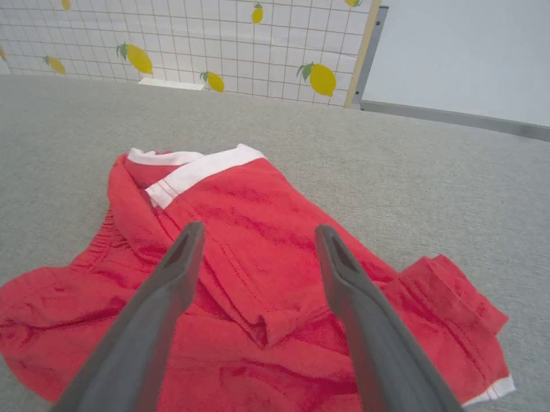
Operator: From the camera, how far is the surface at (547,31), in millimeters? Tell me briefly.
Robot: In camera coordinates, the surface at (547,31) has a depth of 840 mm.
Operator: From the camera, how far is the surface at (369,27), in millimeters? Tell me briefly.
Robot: In camera coordinates, the surface at (369,27) has a depth of 749 mm.
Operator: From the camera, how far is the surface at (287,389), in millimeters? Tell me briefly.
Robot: In camera coordinates, the surface at (287,389) has a depth of 154 mm.
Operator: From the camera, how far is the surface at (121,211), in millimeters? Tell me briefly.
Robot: In camera coordinates, the surface at (121,211) has a depth of 190 mm.
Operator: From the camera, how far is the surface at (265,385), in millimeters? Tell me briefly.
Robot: In camera coordinates, the surface at (265,385) has a depth of 153 mm.
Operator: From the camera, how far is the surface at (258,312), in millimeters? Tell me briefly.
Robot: In camera coordinates, the surface at (258,312) has a depth of 162 mm.
